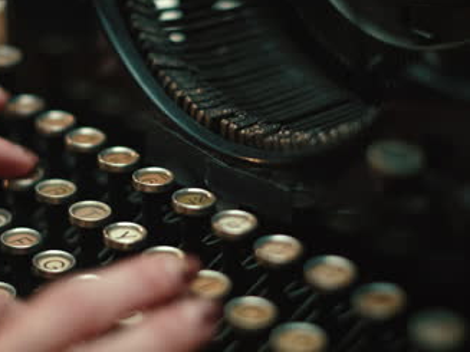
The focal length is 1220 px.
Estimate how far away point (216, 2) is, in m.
0.421
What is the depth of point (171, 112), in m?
0.389
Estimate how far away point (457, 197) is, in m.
0.298
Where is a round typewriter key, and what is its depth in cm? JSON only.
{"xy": [154, 200], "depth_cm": 38.6}
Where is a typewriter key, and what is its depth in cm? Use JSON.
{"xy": [233, 243], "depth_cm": 35.6}
